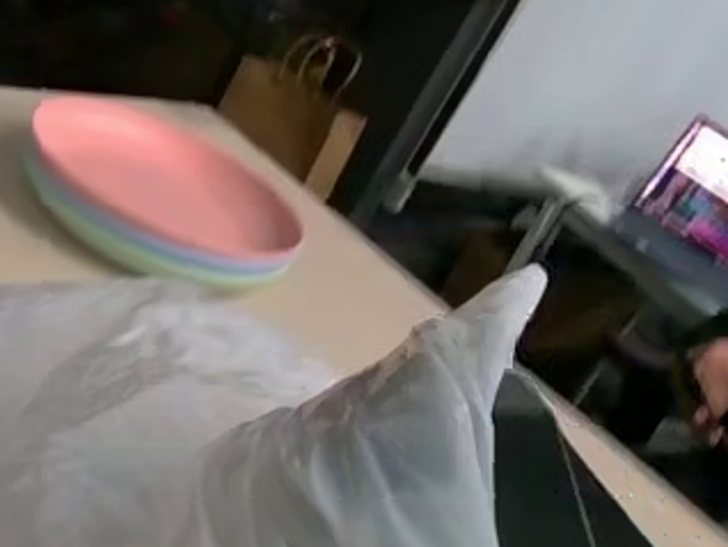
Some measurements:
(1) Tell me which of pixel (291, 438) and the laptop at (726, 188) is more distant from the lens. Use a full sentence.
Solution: Comparing how far pixel (291, 438) and the laptop at (726, 188) are from the camera, the farther is the laptop at (726, 188).
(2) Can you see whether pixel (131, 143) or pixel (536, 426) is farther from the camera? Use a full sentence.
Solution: In terms of distance to the camera, between pixel (131, 143) and pixel (536, 426) the larger belongs to pixel (131, 143).
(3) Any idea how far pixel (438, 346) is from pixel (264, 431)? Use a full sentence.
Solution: The real-world distance between pixel (438, 346) and pixel (264, 431) is approximately 15 millimetres.
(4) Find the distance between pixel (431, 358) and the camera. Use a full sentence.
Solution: From the viewpoint of this photo, pixel (431, 358) is 70 millimetres away.
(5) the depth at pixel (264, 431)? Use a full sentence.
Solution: The distance from the camera to pixel (264, 431) is 71 millimetres.
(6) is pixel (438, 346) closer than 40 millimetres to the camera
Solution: No
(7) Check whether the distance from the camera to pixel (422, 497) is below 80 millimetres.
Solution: Yes
